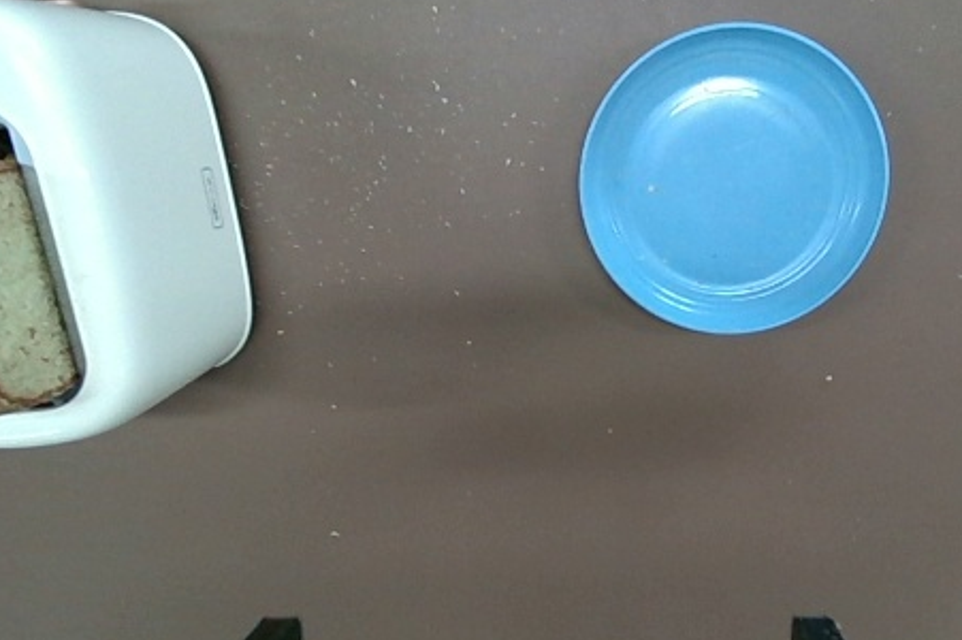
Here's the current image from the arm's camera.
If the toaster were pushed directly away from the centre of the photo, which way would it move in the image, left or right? left
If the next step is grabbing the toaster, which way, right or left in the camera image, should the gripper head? left
